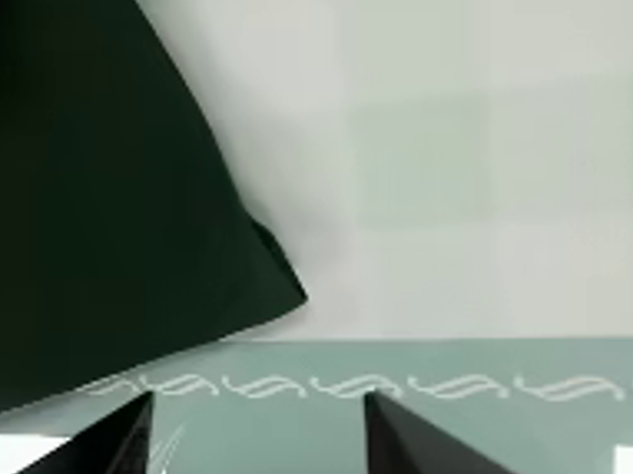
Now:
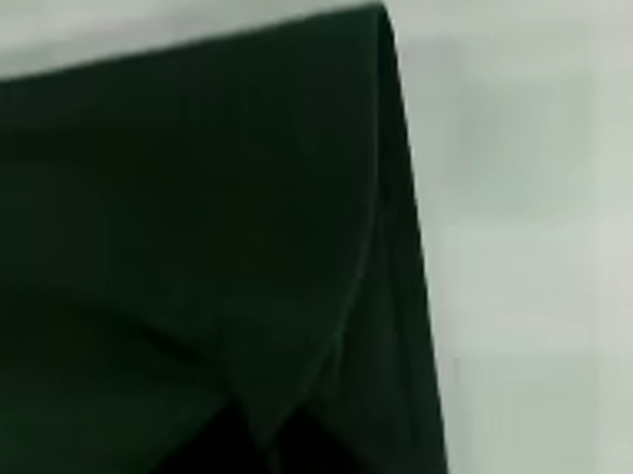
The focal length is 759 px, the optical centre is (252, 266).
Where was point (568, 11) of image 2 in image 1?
out of view
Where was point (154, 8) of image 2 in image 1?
out of view
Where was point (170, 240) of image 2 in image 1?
out of view
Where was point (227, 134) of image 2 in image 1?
out of view
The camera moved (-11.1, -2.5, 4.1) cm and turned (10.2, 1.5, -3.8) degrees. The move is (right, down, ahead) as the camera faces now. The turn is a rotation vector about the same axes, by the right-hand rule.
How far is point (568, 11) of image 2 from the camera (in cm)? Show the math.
Match in image 1: out of view, so can't triangulate
Depth ≈ 20.6 cm
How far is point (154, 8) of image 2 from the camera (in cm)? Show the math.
Match in image 1: out of view, so can't triangulate
Depth ≈ 24.0 cm
